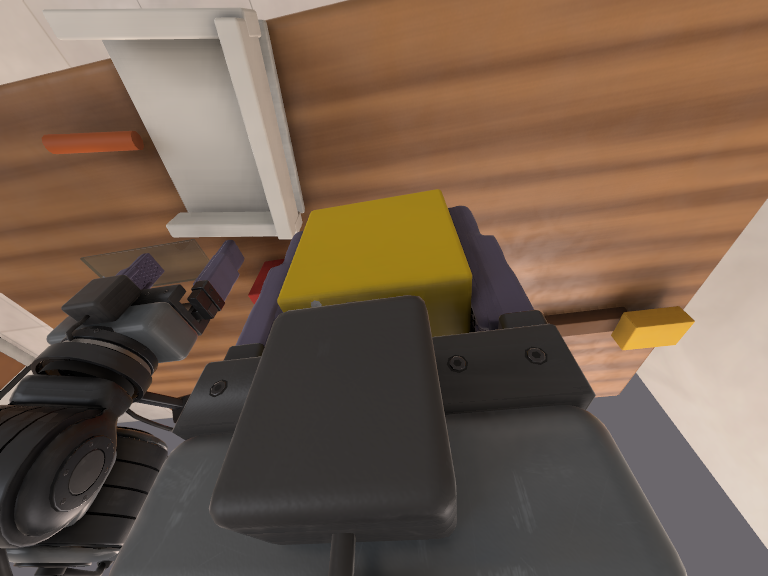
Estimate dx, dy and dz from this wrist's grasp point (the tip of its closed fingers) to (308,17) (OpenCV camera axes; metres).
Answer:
(-0.058, -0.184, 0.067)

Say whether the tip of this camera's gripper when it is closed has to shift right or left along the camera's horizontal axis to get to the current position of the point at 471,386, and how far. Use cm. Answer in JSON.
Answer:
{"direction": "right", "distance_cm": 2.0}

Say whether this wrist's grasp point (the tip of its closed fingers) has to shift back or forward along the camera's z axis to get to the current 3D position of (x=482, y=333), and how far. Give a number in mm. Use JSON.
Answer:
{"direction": "back", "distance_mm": 83}

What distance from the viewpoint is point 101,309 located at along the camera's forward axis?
0.715 ft

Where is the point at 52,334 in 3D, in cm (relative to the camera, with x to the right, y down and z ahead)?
(-26.4, 3.7, 22.9)

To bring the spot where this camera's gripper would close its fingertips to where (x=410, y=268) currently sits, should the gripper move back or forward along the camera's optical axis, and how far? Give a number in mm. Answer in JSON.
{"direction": "back", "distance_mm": 61}

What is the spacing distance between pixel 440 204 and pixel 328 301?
0.065 meters

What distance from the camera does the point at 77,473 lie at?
0.171 metres

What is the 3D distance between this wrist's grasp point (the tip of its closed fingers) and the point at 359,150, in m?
0.174

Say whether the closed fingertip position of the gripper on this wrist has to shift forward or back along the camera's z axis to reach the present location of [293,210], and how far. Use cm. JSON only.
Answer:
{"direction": "forward", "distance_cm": 13.0}

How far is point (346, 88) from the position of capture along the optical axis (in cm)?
25.3

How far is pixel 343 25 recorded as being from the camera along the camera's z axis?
8.90 inches

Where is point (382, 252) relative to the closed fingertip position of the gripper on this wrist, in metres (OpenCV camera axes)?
(0.000, 0.012, -0.051)

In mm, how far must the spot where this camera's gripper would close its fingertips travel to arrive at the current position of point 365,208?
26

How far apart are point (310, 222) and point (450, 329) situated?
7.9 centimetres

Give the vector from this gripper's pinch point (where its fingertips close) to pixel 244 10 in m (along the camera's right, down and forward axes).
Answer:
(-0.090, -0.155, 0.031)

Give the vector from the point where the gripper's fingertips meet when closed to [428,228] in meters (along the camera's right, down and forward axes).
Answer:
(0.018, 0.002, -0.045)

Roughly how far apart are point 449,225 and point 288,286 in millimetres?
64

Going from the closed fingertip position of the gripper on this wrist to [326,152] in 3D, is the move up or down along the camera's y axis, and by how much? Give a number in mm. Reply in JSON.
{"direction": "up", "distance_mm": 110}

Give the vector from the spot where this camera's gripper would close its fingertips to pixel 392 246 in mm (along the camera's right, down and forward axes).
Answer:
(4, 10, -49)
